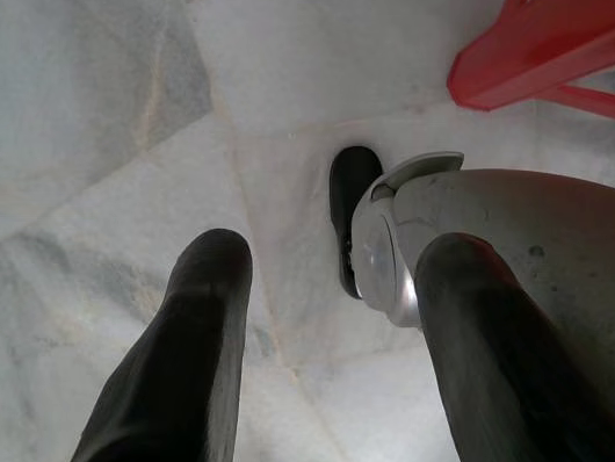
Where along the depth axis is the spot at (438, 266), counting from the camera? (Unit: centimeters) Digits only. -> 9.5
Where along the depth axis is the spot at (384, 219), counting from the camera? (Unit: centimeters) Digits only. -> 30.0
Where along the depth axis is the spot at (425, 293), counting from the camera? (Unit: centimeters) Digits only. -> 9.8
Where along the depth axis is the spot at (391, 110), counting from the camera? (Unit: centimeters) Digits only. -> 61.3
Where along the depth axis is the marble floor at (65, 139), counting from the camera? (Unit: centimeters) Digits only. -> 62.7
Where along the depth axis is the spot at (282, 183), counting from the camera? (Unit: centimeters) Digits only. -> 62.8
